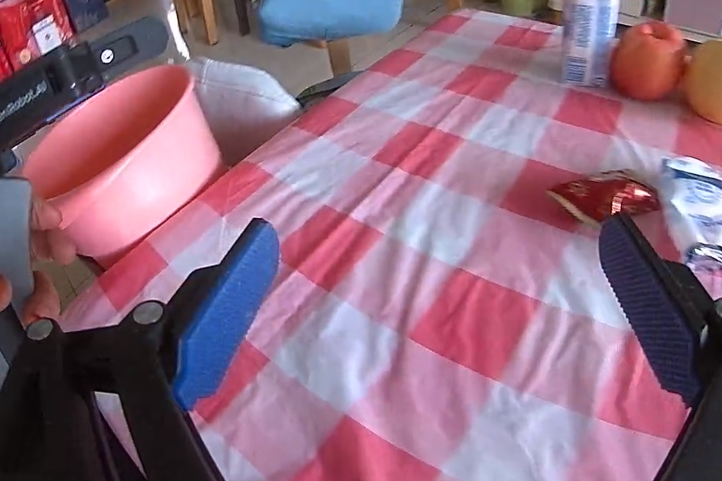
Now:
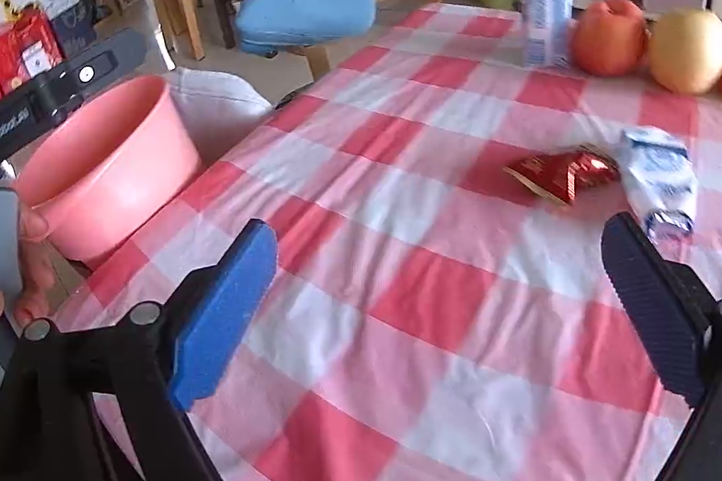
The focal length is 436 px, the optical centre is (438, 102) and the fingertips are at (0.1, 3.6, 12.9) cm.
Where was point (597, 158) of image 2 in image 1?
[639, 186]
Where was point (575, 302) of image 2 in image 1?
[616, 331]
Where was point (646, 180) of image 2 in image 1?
[688, 212]
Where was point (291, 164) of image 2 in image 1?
[322, 171]
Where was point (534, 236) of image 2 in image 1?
[575, 262]
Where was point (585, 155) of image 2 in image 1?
[629, 183]
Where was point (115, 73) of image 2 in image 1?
[135, 59]
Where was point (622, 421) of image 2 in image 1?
[657, 450]
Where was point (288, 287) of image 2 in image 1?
[322, 304]
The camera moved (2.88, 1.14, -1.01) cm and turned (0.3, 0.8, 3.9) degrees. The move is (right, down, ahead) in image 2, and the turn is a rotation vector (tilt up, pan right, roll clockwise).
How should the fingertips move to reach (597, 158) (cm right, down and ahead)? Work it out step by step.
In image 1: (639, 186)
Lens distortion: too large to triangulate
Estimated depth ≈ 27.7 cm
Right of the camera ≈ 10.7 cm
Down from the camera ≈ 3.8 cm
Offset = (right, down, depth) - fingertips = (10.7, 3.8, 27.7) - (0.1, 3.6, 12.9) = (10.6, 0.2, 14.8) cm
Between the fingers? no
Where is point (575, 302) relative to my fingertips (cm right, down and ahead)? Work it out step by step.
In image 1: (616, 331)
Lens distortion: too large to triangulate
Estimated depth ≈ 21.5 cm
Right of the camera ≈ 7.6 cm
Down from the camera ≈ 11.1 cm
Offset = (right, down, depth) - fingertips = (7.6, 11.1, 21.5) - (0.1, 3.6, 12.9) = (7.5, 7.5, 8.6) cm
Between the fingers? no
